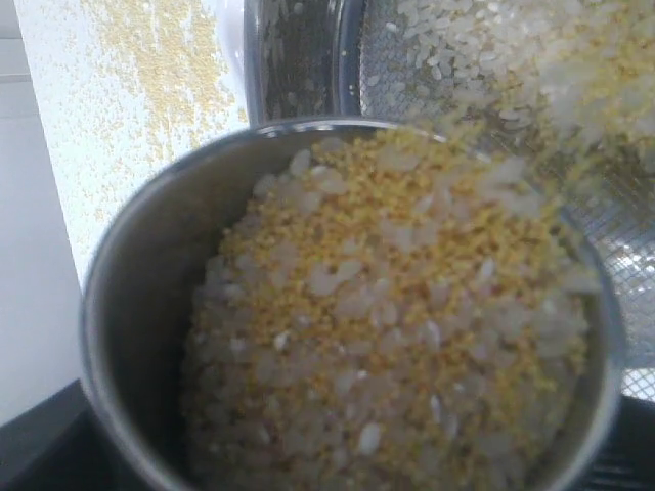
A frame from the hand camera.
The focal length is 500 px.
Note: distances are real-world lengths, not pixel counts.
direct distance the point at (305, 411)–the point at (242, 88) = 8.5 inches
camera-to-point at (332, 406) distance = 2.7 inches
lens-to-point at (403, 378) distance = 2.7 inches
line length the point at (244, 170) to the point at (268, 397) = 1.6 inches
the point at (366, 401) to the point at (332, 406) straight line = 0.2 inches
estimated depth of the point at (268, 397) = 2.8 inches
